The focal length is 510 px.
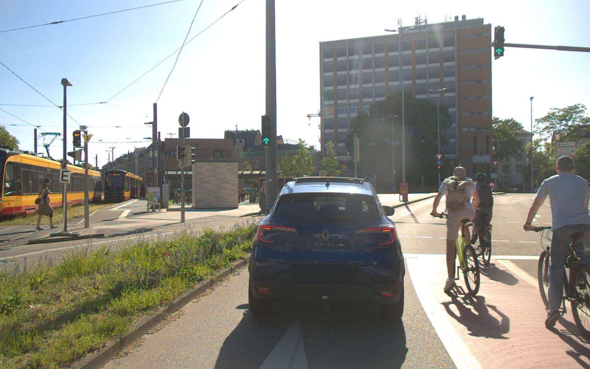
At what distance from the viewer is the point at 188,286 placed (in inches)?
272

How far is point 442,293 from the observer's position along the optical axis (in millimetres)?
7359

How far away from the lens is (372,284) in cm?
526

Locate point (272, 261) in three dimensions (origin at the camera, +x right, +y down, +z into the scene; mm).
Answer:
(-236, 783, 5423)

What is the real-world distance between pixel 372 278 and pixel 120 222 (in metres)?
18.6

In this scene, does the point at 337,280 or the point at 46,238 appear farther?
the point at 46,238

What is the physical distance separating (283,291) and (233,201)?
27516 mm

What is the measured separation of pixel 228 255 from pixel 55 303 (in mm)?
3917

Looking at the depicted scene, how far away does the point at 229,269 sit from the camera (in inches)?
335

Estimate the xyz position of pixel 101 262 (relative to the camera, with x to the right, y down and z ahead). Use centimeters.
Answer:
(-294, 113, 779)

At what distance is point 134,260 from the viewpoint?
8.63 metres

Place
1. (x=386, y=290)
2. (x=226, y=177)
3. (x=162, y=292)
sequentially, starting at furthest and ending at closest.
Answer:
(x=226, y=177), (x=162, y=292), (x=386, y=290)

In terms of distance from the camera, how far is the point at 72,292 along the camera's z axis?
635cm

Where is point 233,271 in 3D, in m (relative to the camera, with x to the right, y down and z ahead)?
(-1.05, 1.41, 8.67)

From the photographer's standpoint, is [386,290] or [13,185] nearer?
[386,290]

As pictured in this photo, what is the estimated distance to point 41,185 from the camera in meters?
19.6

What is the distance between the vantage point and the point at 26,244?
14.4 m

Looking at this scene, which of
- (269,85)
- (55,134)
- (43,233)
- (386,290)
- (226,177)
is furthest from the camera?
(55,134)

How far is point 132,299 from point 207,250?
3.47 m

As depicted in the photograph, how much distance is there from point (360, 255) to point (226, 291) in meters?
2.76

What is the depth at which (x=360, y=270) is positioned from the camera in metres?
5.31

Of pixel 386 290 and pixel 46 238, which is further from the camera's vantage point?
pixel 46 238

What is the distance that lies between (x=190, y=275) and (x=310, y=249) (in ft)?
8.69
